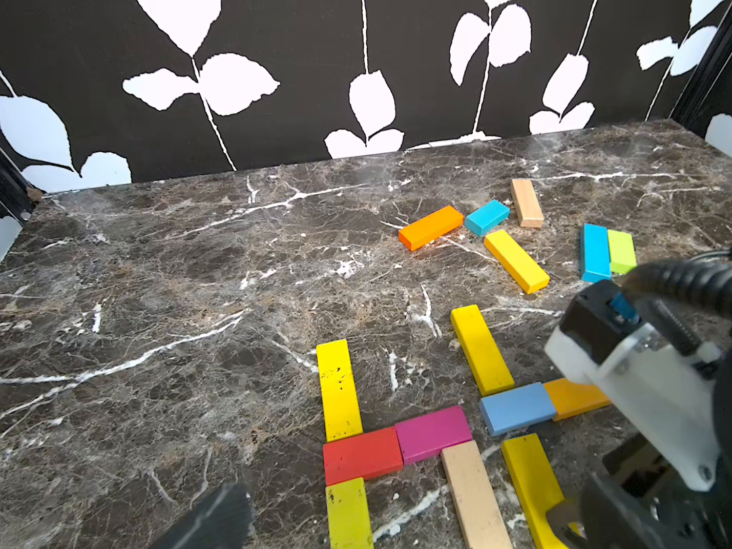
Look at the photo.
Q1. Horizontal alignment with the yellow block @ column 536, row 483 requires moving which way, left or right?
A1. That's right.

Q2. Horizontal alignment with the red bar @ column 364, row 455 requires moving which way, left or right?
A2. That's left.

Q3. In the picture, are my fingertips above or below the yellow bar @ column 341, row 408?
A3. In the picture, the fingertips are below the yellow bar @ column 341, row 408.

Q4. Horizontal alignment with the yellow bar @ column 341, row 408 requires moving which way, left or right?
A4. That's left.

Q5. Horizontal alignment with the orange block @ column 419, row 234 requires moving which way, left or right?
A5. That's right.

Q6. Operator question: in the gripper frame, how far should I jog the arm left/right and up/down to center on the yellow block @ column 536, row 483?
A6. It's 9.7 cm to the right and 14.9 cm down.

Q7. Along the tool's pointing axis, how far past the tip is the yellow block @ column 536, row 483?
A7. About 11.3 cm along the axis.

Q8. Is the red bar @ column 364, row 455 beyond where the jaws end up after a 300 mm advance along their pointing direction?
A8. no

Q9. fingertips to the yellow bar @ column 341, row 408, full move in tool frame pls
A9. The TCP reaches the yellow bar @ column 341, row 408 after a tool-frame translation of 5.8 cm to the left, 12.4 cm down and 16.1 cm forward.

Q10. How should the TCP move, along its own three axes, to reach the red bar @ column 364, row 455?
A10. Measured from the fingertips in the gripper's frame, the red bar @ column 364, row 455 lies 3.5 cm to the left, 13.8 cm down and 12.7 cm forward.

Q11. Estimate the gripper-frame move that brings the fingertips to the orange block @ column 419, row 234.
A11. The fingertips will meet the orange block @ column 419, row 234 after a gripper-frame move of 1.3 cm to the right, 4.3 cm down and 36.7 cm forward.

